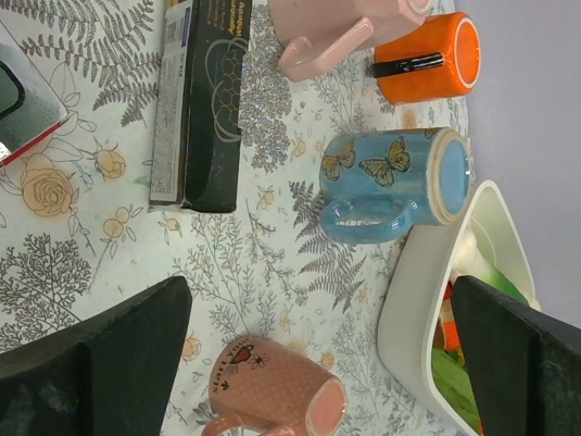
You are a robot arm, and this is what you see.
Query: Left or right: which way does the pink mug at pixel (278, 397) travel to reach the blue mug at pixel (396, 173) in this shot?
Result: right
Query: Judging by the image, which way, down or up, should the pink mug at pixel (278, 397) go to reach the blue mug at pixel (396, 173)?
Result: up
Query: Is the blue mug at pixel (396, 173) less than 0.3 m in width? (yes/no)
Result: Yes
